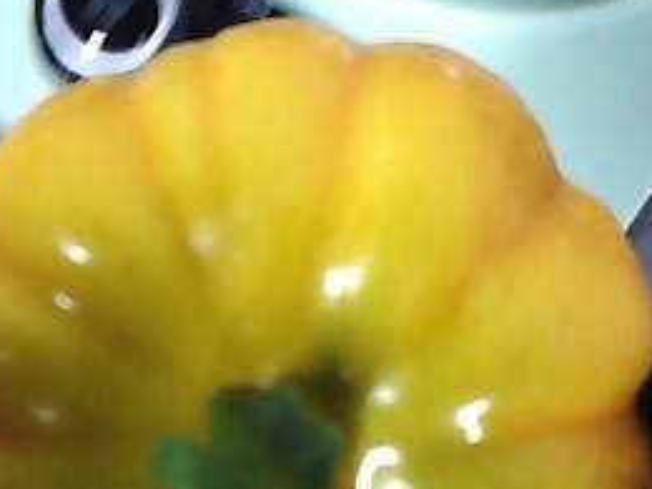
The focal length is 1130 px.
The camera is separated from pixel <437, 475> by 11 centimetres.
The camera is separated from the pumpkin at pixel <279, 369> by 11 centimetres.
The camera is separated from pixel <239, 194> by 11 centimetres.
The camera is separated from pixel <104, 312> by 11 centimetres.
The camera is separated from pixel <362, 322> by 11 centimetres.
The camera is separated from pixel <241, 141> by 11 centimetres.
